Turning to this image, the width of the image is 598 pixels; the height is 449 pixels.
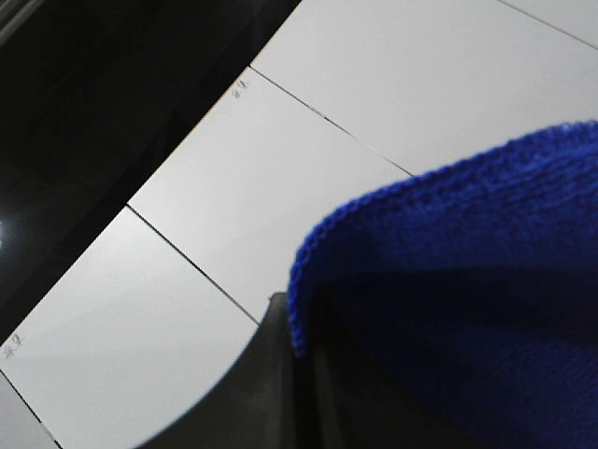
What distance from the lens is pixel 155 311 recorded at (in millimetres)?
870

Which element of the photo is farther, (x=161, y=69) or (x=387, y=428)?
(x=161, y=69)

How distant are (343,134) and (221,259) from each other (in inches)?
13.40

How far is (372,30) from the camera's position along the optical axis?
3.160ft

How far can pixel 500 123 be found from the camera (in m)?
0.859

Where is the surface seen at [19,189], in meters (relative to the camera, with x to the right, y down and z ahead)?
(-1.612, -0.085, 2.699)

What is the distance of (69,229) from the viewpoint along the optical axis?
8.668 feet

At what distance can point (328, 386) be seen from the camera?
0.076 metres

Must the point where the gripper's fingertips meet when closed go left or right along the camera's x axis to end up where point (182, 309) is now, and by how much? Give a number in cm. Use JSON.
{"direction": "left", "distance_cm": 21.3}

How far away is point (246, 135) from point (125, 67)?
218.8 cm

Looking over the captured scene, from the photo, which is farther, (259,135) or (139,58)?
(139,58)

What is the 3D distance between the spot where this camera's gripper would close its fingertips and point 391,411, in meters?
0.055

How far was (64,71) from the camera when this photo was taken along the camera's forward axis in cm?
253.6

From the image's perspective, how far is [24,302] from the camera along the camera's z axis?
8.704 ft

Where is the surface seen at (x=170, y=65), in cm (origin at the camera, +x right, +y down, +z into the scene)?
(-76.9, -84.2, 281.1)

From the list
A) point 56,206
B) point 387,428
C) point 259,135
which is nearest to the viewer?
point 387,428

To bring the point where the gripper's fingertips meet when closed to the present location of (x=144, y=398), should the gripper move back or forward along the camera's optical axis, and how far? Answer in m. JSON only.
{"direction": "forward", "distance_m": 0.703}

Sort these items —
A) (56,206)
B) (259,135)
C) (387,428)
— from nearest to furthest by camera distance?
(387,428), (259,135), (56,206)

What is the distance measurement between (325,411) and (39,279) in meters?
3.023

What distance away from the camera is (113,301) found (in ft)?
2.928

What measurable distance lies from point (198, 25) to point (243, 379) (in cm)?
305.0

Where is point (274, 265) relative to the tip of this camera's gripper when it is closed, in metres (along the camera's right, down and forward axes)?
(-0.043, 0.082, 0.734)

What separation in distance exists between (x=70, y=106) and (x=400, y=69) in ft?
8.011

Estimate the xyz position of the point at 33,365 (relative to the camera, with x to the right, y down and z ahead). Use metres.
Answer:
(-0.503, 0.307, 0.887)

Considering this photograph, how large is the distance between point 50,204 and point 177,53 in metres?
1.153

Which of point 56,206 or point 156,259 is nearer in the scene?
point 156,259

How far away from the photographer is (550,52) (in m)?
0.873
